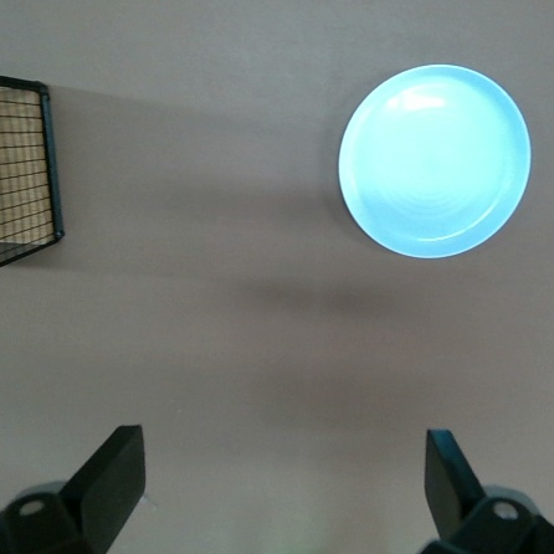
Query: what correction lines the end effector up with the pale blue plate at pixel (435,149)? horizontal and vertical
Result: right 12.8 centimeters / up 13.9 centimeters
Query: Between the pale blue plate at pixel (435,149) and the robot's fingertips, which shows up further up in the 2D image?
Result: the pale blue plate at pixel (435,149)
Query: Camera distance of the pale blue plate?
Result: 47.9 centimeters
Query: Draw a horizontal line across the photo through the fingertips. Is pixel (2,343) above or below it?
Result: above
